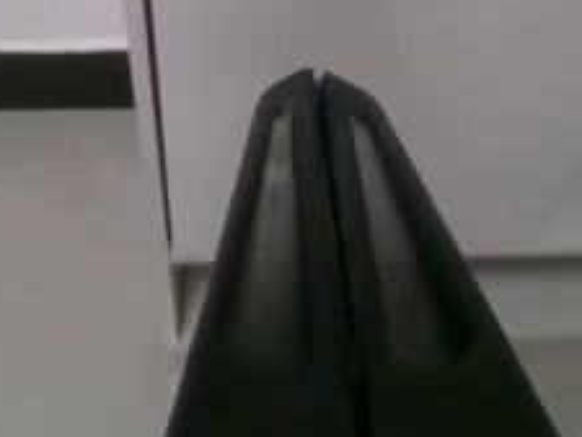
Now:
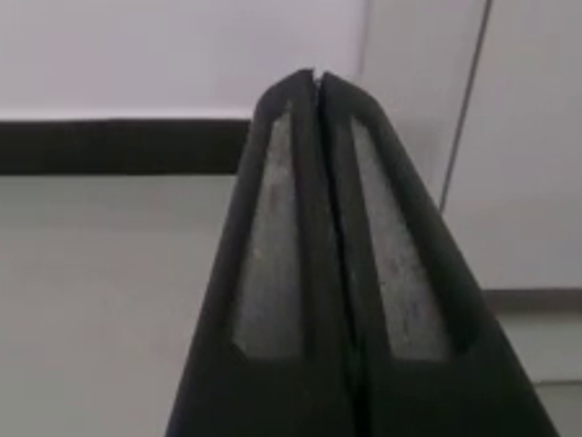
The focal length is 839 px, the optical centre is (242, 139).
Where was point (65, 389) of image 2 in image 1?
out of view
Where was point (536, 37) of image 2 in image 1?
out of view
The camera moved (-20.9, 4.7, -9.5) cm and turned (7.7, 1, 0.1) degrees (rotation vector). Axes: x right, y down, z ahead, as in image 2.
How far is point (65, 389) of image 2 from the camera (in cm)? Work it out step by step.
Match in image 1: out of view, so can't triangulate
Estimated depth ≈ 75.6 cm
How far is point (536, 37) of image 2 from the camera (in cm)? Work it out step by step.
Match in image 1: out of view, so can't triangulate
Estimated depth ≈ 51.5 cm
